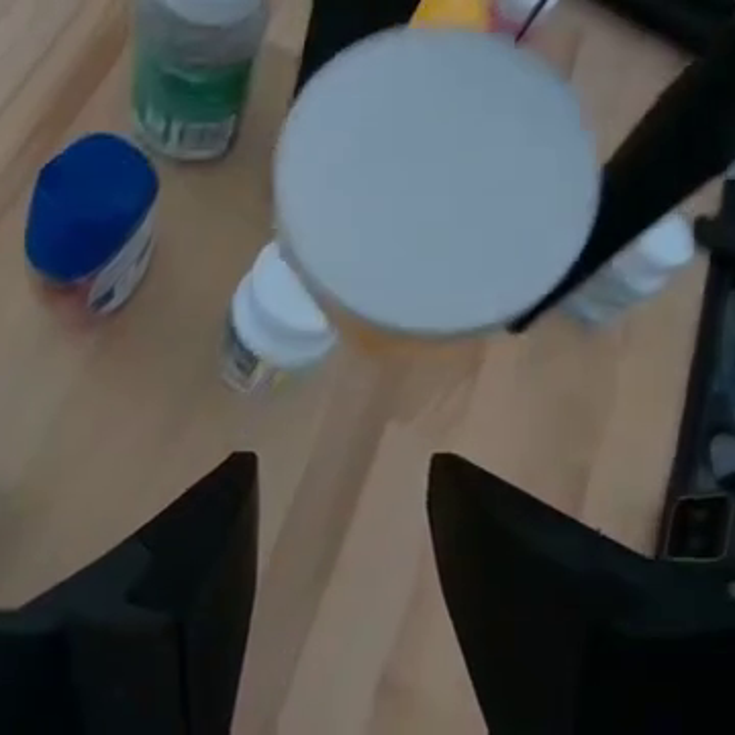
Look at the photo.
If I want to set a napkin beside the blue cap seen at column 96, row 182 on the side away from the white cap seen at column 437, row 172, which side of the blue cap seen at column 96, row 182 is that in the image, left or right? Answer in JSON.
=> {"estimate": "left"}
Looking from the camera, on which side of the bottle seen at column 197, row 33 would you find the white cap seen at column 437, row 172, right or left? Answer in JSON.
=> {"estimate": "right"}
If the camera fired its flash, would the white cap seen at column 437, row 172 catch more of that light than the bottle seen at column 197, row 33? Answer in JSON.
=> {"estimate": "yes"}
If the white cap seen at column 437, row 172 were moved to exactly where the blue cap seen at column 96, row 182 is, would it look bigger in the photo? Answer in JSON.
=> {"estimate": "no"}
